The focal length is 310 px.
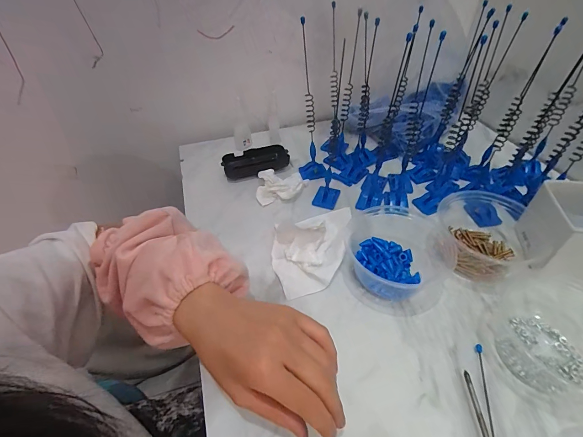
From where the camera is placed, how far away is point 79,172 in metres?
0.624

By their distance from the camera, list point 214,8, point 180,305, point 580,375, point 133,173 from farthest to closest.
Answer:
point 133,173
point 214,8
point 580,375
point 180,305

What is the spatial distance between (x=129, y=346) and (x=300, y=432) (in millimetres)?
743

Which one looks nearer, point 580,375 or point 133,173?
point 580,375

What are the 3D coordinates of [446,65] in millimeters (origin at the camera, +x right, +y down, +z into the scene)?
(278, -275, 564)

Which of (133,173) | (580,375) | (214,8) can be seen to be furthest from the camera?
(133,173)

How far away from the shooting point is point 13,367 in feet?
0.750

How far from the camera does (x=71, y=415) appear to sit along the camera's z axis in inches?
9.63

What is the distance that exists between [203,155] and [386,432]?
469 millimetres

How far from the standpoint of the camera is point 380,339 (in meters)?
0.324

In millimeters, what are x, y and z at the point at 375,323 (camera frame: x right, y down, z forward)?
(90, 113, 337)

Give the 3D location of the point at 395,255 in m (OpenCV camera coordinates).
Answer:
(0.126, 0.045, 0.380)

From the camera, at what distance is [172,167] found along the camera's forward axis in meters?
0.664

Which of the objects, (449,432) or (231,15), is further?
(231,15)

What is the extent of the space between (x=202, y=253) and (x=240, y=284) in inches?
2.23

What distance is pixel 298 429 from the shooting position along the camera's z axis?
0.235 meters

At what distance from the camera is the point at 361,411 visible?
0.911 ft

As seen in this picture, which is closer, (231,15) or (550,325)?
(550,325)

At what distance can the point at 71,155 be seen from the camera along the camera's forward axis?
0.579 m

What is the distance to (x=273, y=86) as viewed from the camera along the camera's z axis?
506 millimetres

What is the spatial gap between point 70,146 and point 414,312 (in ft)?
2.039

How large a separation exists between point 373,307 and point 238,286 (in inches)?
6.01

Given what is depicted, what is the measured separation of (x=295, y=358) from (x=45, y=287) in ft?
0.788
